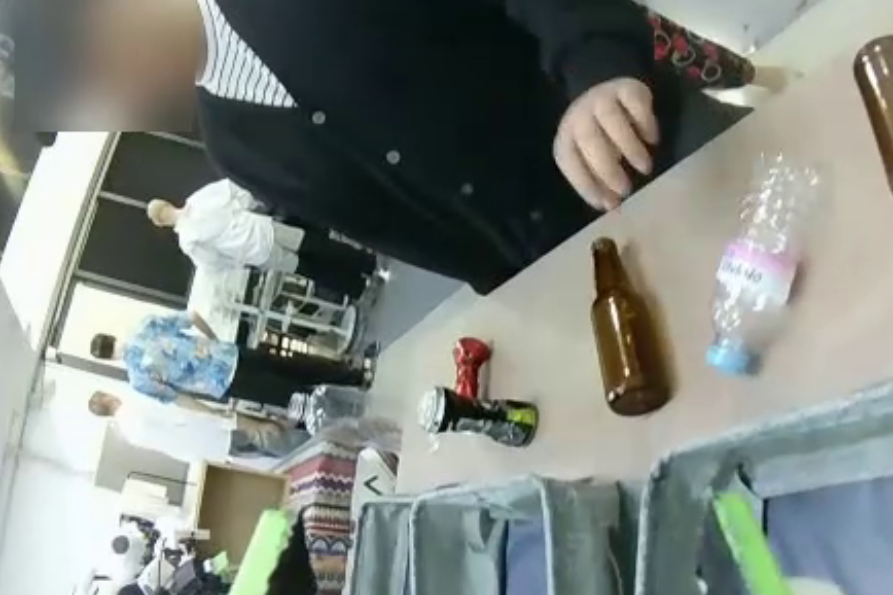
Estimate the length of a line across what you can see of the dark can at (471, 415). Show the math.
Real size ~ 13.5 cm
Edges: (420, 407), (536, 426)
Size in the image = sqrt((536 - 420)**2 + (426 - 407)**2) = 118 px
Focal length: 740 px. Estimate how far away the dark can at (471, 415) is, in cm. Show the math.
Distance from the camera = focal length * real size / size in the image = 740 * 13.5 / 118 = 84.7 cm
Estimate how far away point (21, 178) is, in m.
4.246
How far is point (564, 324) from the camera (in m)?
0.846
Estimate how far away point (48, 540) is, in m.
4.715
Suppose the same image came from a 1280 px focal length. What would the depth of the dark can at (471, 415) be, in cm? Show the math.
Distance from the camera = focal length * real size / size in the image = 1280 * 13.5 / 118 = 146.4 cm
